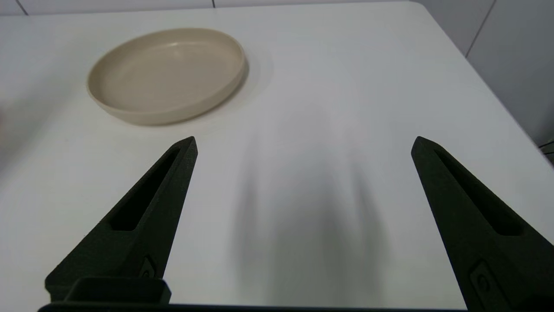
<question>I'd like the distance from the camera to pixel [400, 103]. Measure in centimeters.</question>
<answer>That's 36 centimetres.</answer>
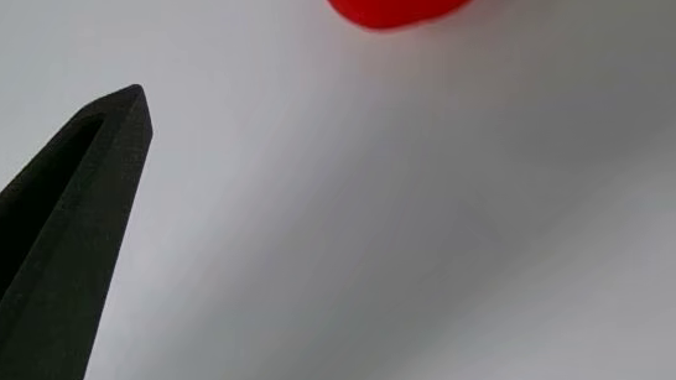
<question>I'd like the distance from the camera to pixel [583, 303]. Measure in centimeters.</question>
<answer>That's 24 centimetres.</answer>
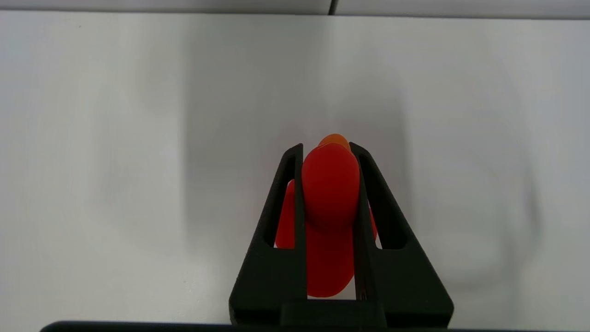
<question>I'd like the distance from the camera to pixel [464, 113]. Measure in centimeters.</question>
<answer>That's 17 centimetres.</answer>
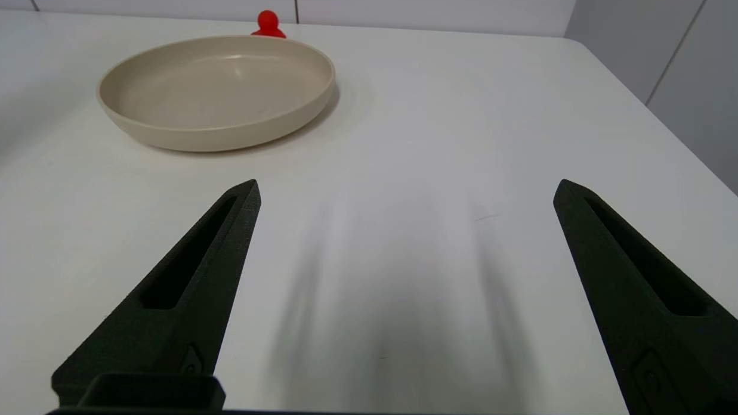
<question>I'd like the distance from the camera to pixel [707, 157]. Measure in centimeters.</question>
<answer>That's 88 centimetres.</answer>
